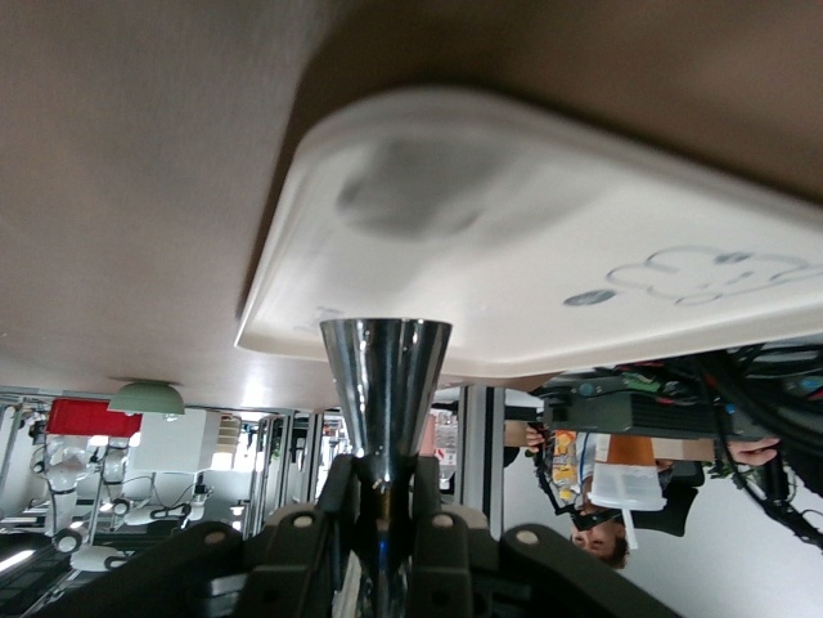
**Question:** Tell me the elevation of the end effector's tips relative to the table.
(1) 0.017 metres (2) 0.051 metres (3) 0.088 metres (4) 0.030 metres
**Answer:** 3

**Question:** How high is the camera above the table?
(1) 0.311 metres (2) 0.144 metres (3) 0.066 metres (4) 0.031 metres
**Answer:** 3

